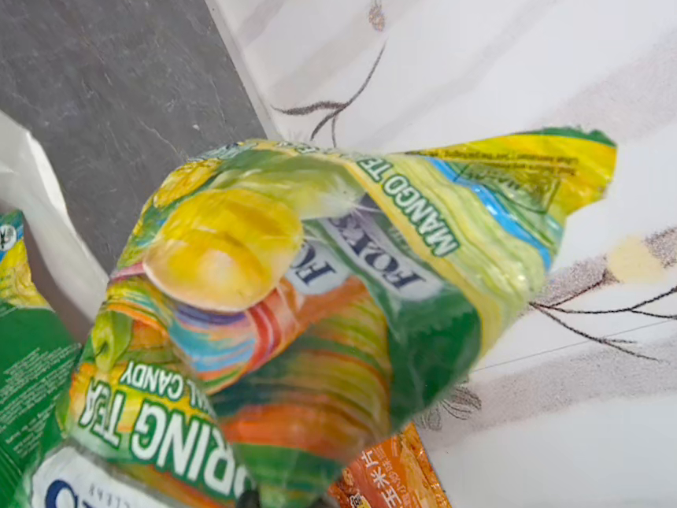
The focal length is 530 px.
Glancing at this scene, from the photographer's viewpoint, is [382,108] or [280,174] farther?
[382,108]

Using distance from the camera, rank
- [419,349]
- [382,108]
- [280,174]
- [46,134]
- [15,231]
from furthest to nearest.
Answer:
[382,108], [46,134], [15,231], [280,174], [419,349]

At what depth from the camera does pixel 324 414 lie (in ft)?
0.305

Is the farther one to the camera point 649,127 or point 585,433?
point 585,433

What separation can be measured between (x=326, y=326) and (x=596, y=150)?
75 millimetres

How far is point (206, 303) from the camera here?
107 mm

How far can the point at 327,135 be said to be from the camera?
627 millimetres

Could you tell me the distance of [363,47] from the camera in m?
0.572

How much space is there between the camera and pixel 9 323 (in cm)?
22.8

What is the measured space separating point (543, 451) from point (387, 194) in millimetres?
540

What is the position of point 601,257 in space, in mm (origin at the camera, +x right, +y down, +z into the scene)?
(224, 1, 503)

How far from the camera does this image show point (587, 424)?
0.550 metres

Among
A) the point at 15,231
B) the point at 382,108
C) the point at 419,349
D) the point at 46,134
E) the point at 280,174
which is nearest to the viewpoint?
the point at 419,349

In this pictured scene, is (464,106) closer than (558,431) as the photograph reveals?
Yes

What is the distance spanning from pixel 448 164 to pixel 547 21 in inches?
16.22

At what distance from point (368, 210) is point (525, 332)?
48.5 centimetres

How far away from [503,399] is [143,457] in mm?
532

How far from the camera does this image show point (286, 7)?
2.000ft

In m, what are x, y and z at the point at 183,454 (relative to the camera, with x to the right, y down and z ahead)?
(-0.032, 0.038, 0.109)

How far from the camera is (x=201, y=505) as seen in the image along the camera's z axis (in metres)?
0.106

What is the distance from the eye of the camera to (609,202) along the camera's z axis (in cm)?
48.6

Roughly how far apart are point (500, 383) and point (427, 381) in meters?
0.519

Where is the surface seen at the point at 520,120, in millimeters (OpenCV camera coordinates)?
(162, -115, 506)
